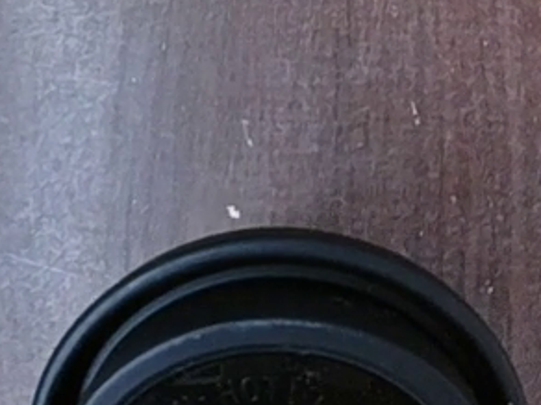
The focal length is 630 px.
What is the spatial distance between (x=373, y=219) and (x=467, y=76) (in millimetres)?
58

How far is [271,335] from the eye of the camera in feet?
0.28

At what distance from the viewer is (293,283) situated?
0.311ft

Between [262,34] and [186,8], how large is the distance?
0.03 m

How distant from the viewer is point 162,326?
0.09m

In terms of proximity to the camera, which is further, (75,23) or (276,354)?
(75,23)

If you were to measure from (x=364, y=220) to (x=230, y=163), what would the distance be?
1.91 inches

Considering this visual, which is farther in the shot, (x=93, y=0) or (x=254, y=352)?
(x=93, y=0)

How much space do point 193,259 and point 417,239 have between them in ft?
0.42

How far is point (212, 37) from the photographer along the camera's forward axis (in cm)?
20.6

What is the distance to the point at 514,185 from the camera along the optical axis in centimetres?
20.7

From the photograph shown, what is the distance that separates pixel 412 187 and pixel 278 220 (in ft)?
0.15

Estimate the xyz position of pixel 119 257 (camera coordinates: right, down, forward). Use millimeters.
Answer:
(-52, 19, 213)

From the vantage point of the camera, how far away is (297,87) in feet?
0.68

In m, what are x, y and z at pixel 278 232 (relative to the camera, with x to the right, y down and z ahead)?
(0.001, 0.005, 0.098)

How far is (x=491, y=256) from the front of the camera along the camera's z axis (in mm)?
209

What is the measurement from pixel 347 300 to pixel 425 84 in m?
0.13

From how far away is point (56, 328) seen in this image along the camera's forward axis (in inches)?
8.48

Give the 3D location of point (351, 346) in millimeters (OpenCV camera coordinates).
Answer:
(11, 20, 85)

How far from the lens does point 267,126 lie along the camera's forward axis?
208 mm
